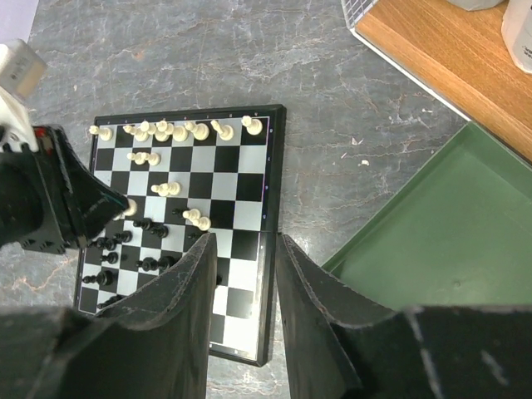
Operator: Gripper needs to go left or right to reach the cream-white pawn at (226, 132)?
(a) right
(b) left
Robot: (b) left
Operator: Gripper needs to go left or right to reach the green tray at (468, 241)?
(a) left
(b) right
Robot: (b) right
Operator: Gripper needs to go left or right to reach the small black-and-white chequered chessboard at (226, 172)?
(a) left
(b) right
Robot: (a) left
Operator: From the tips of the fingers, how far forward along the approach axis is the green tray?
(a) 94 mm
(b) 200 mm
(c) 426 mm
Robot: (a) 94 mm
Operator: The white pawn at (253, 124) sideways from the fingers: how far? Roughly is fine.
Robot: right 7 mm
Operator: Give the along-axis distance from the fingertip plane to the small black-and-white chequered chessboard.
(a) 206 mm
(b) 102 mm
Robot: (a) 206 mm
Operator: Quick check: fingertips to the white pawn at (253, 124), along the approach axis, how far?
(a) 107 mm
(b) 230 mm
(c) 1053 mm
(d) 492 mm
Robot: (b) 230 mm
